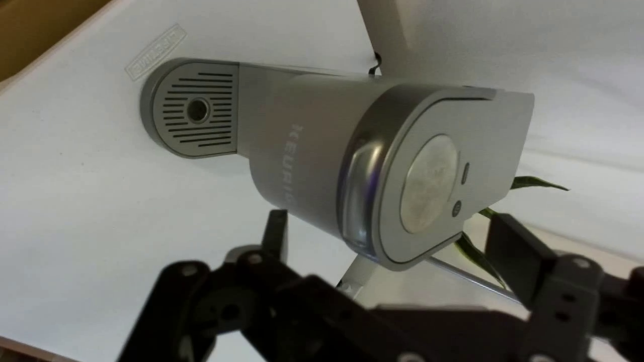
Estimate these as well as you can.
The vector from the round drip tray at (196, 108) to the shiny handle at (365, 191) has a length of 296 mm.
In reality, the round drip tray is 106 mm wide.
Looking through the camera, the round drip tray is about 421 mm away.
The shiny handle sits 193 mm from the camera.
